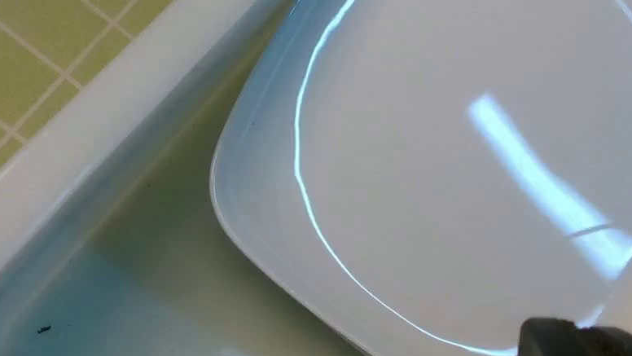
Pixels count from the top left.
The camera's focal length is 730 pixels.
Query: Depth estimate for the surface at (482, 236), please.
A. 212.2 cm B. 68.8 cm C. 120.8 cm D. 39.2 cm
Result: D
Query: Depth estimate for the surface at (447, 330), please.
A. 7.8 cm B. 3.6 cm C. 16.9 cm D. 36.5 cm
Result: D
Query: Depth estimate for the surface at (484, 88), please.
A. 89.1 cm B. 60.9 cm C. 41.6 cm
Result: C
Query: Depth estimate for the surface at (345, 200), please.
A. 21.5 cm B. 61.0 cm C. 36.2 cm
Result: C
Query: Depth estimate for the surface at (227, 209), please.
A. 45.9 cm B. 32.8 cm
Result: B
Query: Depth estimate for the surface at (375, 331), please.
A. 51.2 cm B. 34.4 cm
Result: B
